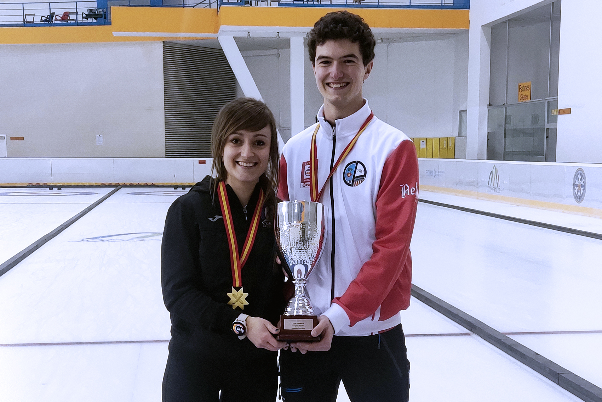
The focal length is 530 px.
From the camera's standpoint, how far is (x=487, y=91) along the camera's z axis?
1534cm

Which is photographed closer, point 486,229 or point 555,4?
point 486,229

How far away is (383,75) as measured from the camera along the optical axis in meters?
18.4

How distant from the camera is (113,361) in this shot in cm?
288

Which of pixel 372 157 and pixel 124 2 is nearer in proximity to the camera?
pixel 372 157

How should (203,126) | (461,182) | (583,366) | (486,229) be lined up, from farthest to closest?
(203,126)
(461,182)
(486,229)
(583,366)

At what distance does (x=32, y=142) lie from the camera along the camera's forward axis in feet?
58.0

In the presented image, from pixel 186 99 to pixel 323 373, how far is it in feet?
57.2

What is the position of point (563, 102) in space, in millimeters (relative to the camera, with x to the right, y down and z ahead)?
(5576, -2081, 11250)

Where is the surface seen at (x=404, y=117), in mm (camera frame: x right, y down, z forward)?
(3617, -2907, 18453)

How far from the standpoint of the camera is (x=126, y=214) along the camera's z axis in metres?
9.05

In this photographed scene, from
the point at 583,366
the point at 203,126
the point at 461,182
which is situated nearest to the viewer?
the point at 583,366

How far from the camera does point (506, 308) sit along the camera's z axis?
3.81 meters

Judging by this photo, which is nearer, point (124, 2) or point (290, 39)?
point (290, 39)

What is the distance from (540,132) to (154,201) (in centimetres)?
944

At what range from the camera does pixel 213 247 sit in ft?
4.90

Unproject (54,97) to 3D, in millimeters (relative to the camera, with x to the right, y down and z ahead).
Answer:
(-8183, -3427, 17578)

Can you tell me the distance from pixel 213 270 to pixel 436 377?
1.65 metres

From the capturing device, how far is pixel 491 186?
10977mm

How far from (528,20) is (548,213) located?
8.23 m

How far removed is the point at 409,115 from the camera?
725 inches

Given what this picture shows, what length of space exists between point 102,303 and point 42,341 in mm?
816

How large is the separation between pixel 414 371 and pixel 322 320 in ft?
5.32
